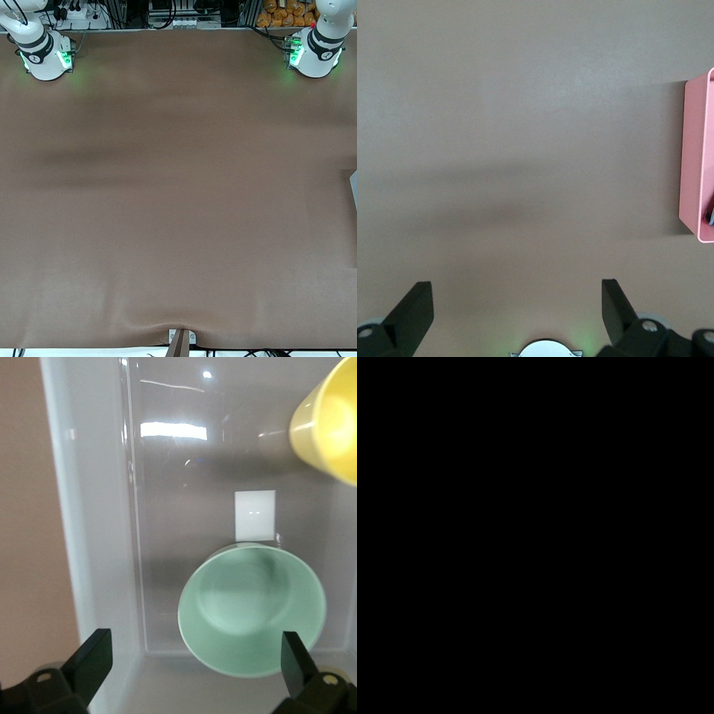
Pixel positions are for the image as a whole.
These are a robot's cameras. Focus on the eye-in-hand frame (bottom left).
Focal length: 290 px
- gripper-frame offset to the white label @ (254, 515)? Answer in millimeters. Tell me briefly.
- Move the gripper 45 mm right, 74 mm up and 102 mm forward.
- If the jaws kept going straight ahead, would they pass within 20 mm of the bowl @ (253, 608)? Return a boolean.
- false
